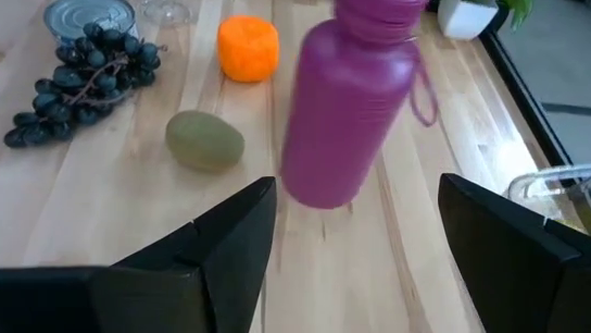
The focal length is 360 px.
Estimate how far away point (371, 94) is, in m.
0.197
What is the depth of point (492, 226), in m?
0.077
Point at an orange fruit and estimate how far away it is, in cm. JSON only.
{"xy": [248, 34], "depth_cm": 38.7}
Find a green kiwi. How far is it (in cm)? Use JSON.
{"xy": [204, 142], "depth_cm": 31.1}
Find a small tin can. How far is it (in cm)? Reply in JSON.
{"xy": [80, 8], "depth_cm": 38.8}
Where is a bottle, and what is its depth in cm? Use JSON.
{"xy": [361, 65], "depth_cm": 19.3}
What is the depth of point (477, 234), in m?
0.084
